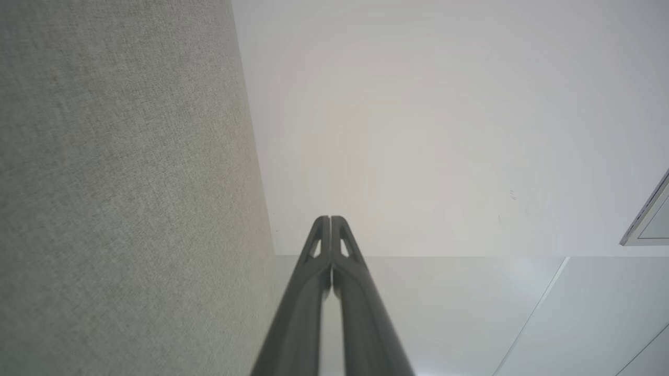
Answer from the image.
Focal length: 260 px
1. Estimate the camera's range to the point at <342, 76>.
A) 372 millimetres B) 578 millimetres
B
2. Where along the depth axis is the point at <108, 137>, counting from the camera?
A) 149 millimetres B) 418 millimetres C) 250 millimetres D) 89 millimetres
A
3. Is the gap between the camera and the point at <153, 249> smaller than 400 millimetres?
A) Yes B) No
A
